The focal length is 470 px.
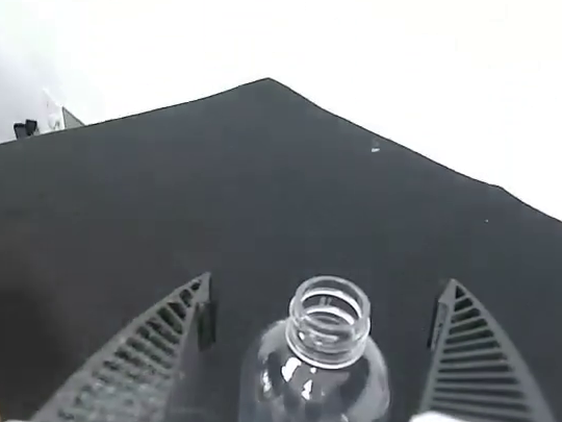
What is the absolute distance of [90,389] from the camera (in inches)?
3.48

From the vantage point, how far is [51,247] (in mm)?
251

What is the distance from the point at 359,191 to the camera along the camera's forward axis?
337 mm

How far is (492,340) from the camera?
102 millimetres

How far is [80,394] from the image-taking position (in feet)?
0.28

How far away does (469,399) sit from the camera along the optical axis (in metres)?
0.09

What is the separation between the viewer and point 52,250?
0.818 ft

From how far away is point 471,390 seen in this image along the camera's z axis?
3.54 inches
